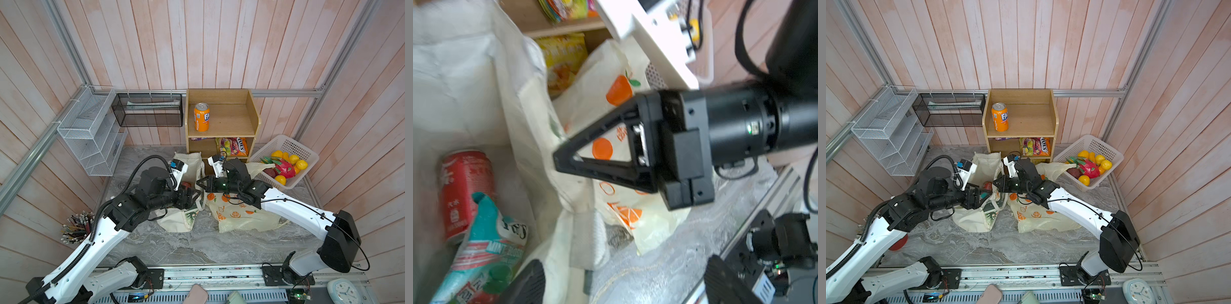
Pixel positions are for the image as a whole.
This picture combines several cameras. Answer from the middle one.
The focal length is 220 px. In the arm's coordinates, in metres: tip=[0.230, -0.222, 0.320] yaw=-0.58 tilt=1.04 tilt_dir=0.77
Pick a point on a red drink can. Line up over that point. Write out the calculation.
Red drink can: at (464, 191)
Going straight down, the gripper lands at: (586, 275)
Offset right in the picture ≈ -0.135 m
Offset up in the picture ≈ 0.093 m
Picture right, in the arm's axes = (cos(yaw), sin(yaw)) = (cos(-0.58), sin(-0.58)) = (0.836, -0.548)
Picture up, in the arm's axes = (-sin(yaw), cos(yaw)) = (0.548, 0.836)
Move = offset right × picture right + offset up × picture up = -0.135 × (0.836, -0.548) + 0.093 × (0.548, 0.836) = (-0.062, 0.152) m
Goal = tip + move = (0.230, -0.222) + (-0.062, 0.152) = (0.168, -0.070) m
Length of the move = √((-0.062)² + 0.152²) = 0.164 m
Lined up to begin with (within 0.02 m)? 0.164 ≥ 0.02, so no
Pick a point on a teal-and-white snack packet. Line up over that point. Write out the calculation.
Teal-and-white snack packet: at (482, 256)
Going straight down, the gripper lands at: (586, 275)
Offset right in the picture ≈ -0.085 m
Offset up in the picture ≈ 0.018 m
Picture right, in the arm's axes = (cos(yaw), sin(yaw)) = (cos(-0.58), sin(-0.58)) = (0.836, -0.548)
Picture up, in the arm's axes = (-sin(yaw), cos(yaw)) = (0.548, 0.836)
Move = offset right × picture right + offset up × picture up = -0.085 × (0.836, -0.548) + 0.018 × (0.548, 0.836) = (-0.061, 0.062) m
Goal = tip + move = (0.230, -0.222) + (-0.061, 0.062) = (0.169, -0.160) m
Length of the move = √((-0.061)² + 0.062²) = 0.087 m
Lined up to begin with (within 0.02 m)? 0.087 ≥ 0.02, so no
